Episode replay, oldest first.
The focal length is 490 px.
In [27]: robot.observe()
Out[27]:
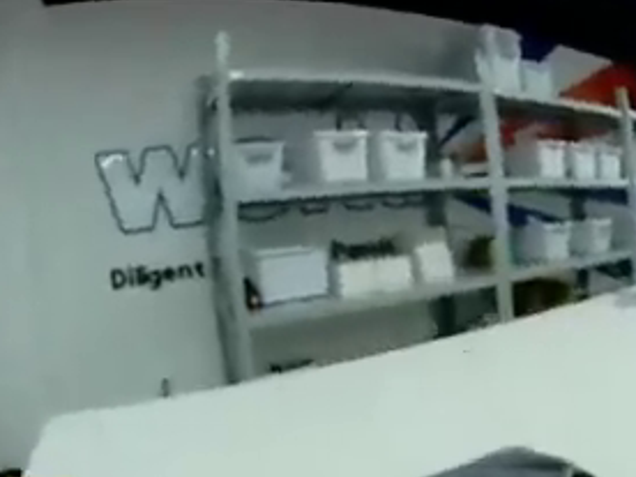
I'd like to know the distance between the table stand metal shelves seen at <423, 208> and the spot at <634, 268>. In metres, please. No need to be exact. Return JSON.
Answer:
{"result_m": 1.8}
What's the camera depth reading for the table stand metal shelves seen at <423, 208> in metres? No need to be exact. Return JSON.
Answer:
{"result_m": 3.3}
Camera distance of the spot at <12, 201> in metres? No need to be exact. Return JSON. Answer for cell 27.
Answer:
{"result_m": 2.2}
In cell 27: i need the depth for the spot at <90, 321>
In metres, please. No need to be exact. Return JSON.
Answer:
{"result_m": 2.4}
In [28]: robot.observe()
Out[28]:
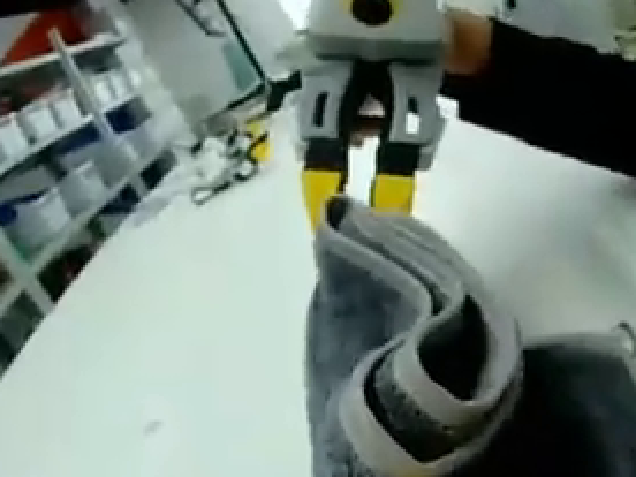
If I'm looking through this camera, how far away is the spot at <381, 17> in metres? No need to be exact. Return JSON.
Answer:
{"result_m": 0.3}
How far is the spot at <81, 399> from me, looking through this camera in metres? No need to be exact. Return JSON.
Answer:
{"result_m": 0.6}
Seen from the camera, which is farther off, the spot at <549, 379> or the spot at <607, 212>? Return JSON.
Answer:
{"result": "spot at <607, 212>"}
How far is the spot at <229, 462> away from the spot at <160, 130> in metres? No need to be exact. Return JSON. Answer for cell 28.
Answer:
{"result_m": 4.7}
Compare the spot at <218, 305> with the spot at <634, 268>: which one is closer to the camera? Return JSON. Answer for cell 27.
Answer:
{"result": "spot at <218, 305>"}
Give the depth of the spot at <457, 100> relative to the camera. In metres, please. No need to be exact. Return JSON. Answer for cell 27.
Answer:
{"result_m": 2.9}
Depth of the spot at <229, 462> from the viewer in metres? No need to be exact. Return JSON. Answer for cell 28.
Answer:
{"result_m": 0.4}
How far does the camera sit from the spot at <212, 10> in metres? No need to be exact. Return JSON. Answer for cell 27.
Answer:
{"result_m": 2.8}
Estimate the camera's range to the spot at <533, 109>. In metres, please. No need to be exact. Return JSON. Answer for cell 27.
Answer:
{"result_m": 3.1}
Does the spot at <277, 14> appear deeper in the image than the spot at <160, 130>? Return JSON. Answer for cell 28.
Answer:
{"result": true}
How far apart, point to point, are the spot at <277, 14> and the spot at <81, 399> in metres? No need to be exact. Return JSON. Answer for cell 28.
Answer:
{"result_m": 5.7}
